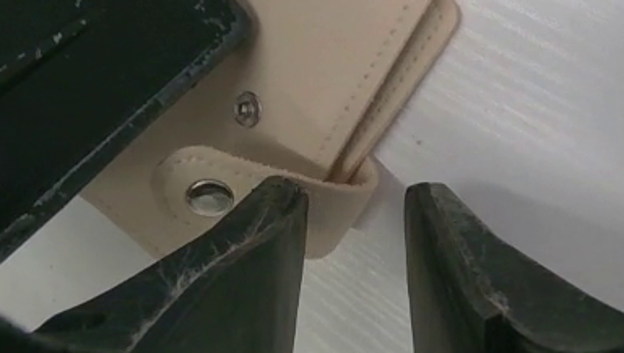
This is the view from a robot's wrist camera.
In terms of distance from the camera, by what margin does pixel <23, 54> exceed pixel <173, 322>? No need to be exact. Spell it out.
Fifty-nine millimetres.
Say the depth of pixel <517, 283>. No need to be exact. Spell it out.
Eighty-nine millimetres.
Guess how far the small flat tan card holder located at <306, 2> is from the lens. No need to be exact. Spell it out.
One hundred sixty-four millimetres.
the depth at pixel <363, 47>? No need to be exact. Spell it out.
One hundred sixty millimetres.
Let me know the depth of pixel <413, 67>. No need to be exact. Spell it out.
One hundred sixty-one millimetres.
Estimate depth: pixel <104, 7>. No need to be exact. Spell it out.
One hundred forty-seven millimetres.
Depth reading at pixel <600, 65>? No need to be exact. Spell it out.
One hundred forty-four millimetres.
